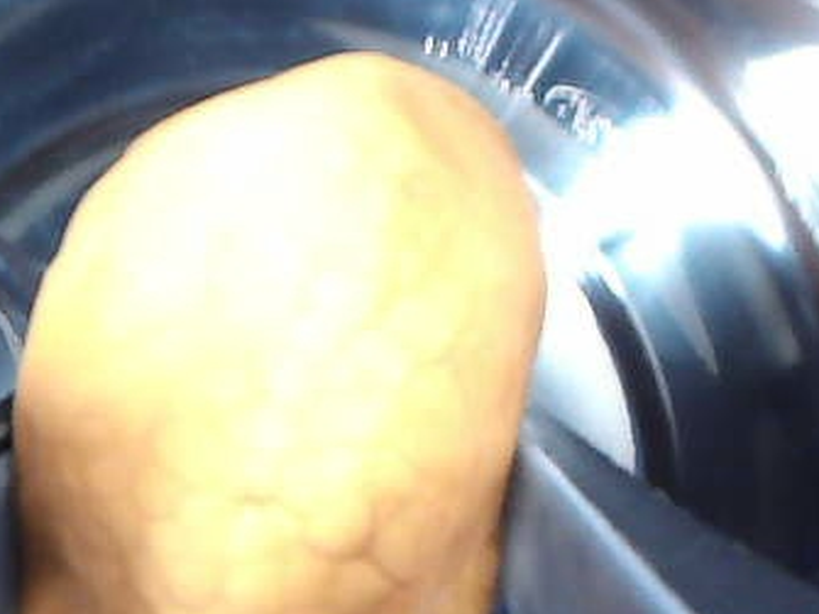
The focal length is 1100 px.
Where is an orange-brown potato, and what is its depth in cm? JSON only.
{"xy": [282, 409], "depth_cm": 9.4}
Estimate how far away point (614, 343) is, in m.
0.18
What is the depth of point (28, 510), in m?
0.11
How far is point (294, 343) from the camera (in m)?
0.10
